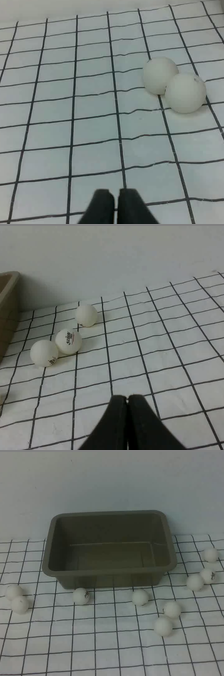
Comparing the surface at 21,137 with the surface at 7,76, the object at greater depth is the surface at 7,76.
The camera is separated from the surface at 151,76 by 37.9 centimetres.
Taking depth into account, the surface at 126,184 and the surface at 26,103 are 16.7 centimetres apart.
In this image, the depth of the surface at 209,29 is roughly 48.1 centimetres.
